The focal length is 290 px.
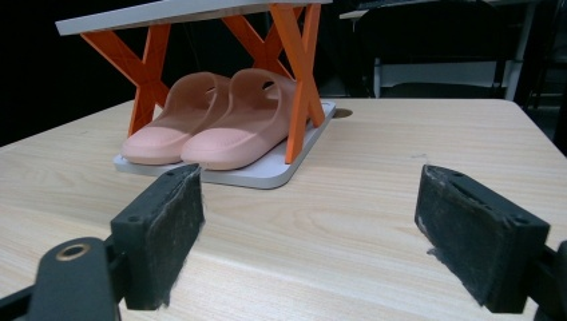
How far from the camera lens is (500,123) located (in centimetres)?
36.2

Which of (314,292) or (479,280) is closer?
(479,280)

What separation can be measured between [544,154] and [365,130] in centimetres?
18.5

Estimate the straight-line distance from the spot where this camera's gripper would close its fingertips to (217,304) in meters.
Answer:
0.114

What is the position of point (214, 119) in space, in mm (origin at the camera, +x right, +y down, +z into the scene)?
(-91, -54, 390)

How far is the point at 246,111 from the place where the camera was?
1.322ft

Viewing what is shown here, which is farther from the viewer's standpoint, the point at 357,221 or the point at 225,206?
the point at 225,206

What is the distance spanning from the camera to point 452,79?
5.388 ft

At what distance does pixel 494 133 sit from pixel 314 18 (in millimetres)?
251

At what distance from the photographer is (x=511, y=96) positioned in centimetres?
161.0

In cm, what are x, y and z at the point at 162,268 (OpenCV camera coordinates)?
(-2.9, 2.6, 7.1)

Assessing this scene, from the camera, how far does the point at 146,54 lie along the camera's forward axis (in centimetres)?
40.2

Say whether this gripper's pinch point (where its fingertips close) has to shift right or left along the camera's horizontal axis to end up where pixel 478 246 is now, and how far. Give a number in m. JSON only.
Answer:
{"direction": "right", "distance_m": 0.039}

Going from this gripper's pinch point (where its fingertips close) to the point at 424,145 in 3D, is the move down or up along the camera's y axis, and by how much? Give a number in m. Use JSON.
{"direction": "up", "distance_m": 0.024}

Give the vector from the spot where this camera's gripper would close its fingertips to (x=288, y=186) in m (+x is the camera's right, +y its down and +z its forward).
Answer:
(-0.004, 0.019, 0.175)

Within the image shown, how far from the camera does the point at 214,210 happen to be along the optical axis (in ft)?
0.867

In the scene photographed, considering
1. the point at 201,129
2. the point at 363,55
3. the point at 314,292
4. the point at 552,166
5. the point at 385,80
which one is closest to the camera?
the point at 314,292

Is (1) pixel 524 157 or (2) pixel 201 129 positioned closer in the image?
(1) pixel 524 157

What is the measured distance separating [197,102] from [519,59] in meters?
1.794

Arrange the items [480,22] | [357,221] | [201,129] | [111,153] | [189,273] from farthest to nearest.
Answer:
1. [480,22]
2. [111,153]
3. [201,129]
4. [357,221]
5. [189,273]

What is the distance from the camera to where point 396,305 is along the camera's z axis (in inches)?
6.39

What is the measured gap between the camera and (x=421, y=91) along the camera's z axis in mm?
1171

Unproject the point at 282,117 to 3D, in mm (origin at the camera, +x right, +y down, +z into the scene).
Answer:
(0, -51, 342)

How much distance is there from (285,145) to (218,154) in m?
0.088

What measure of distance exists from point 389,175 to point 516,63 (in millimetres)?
1760

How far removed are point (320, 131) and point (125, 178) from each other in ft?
0.822

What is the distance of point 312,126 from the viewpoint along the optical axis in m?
0.393
